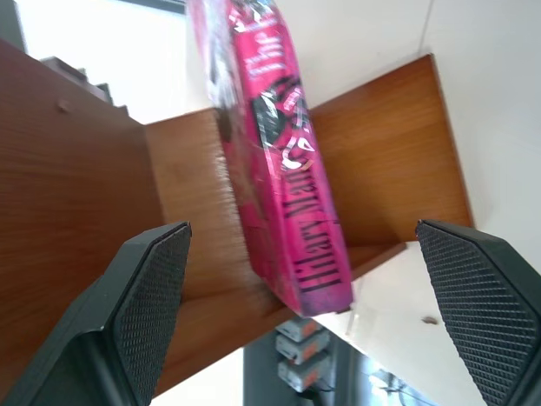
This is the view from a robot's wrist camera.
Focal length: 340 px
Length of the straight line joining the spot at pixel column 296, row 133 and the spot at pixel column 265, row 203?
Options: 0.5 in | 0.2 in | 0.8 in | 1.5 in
1.5 in
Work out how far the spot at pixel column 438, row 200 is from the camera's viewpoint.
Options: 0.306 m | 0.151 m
0.306 m
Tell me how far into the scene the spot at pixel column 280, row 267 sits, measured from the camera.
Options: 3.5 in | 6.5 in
6.5 in
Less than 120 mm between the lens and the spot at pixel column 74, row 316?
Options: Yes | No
Yes
